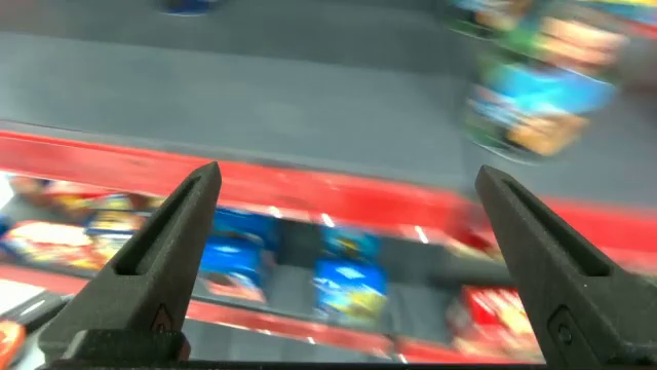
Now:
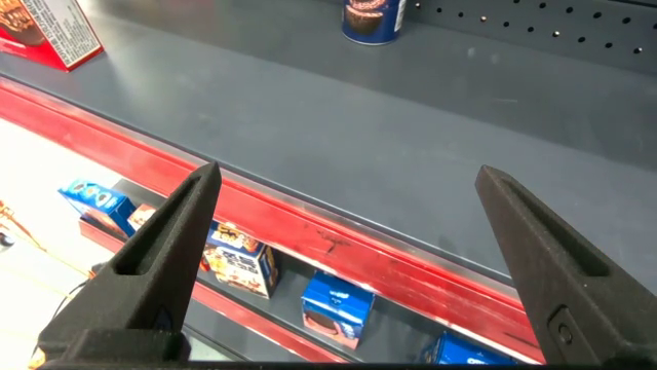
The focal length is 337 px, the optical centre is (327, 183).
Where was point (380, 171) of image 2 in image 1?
[188, 105]
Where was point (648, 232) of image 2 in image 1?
[411, 113]
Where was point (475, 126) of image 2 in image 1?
[280, 58]
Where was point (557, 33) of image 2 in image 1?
out of view
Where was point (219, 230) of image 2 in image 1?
[104, 219]
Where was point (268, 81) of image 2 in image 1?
[87, 50]
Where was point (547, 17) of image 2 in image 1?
out of view
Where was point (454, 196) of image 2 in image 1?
[251, 113]
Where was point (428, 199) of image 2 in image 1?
[228, 119]
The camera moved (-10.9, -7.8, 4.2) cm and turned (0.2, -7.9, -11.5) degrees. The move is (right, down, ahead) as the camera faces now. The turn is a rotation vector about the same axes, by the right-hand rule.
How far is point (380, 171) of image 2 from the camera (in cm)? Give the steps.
Match in image 1: (188, 105)
Lens distortion: small
Without the rotation = (188, 105) rotated by (-0.2, 7.9, 11.5) degrees = (257, 89)
Disparity in x = 257 − 380 = -123 px
Pixels from centre = 257 − 327 = -70 px
Depth = (focal length × move right − pixels from centre × move ahead) / disparity = (337 × (-10.9) − (-70) × 4.2) / (-123) = (-3673.3 − (-294)) / (-123) = -3379.3 / (-123) = 27.5 cm
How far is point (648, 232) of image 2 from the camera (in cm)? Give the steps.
Match in image 1: (411, 113)
Lens distortion: small
Without the rotation = (411, 113) rotated by (-0.2, 7.9, 11.5) degrees = (475, 135)
Disparity in x = 475 − 648 = -173 px
Pixels from centre = 475 − 327 = 148 px
Depth = (focal length × move right − pixels from centre × move ahead) / disparity = (337 × (-10.9) − 148 × 4.2) / (-173) = (-3673.3 − 621.6) / (-173) = -4294.9 / (-173) = 24.8 cm
